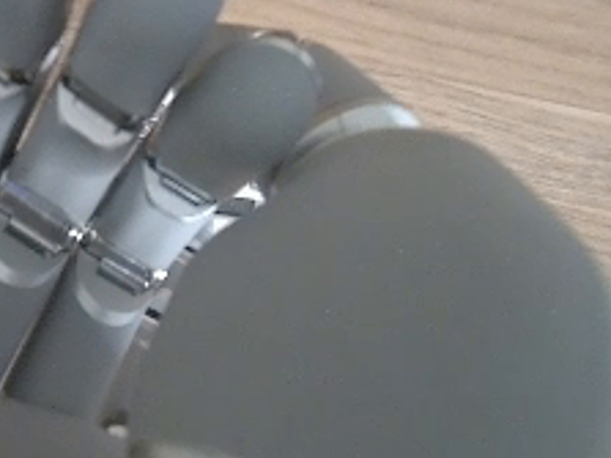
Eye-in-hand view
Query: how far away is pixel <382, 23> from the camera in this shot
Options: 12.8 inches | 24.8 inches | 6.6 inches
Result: 6.6 inches
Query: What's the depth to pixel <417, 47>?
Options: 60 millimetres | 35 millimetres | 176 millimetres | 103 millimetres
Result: 176 millimetres
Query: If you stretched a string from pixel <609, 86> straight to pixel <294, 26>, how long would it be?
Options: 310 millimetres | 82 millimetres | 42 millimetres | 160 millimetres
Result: 82 millimetres
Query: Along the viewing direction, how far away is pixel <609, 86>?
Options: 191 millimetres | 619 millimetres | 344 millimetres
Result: 191 millimetres
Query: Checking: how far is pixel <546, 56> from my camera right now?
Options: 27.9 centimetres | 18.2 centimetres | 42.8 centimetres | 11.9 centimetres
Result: 18.2 centimetres
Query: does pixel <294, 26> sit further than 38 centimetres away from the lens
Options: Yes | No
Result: No
